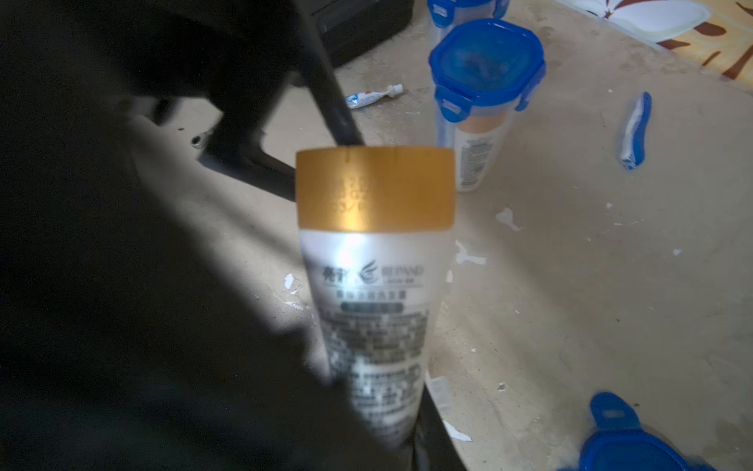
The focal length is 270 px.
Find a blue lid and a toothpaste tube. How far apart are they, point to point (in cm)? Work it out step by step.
Blue lid: at (487, 64), depth ~ 21.1 cm
Toothpaste tube: at (372, 97), depth ~ 39.5 cm
Offset in the image plane ~ 11.3 cm
Depth offset = 39.5 - 21.1 = 18.4 cm
Straight-line distance = sqrt(offset in the image plane**2 + depth offset**2) = sqrt(11.3**2 + 18.4**2) = 21.6 cm
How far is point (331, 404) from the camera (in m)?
0.062
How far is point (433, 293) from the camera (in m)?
0.068
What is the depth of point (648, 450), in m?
0.219
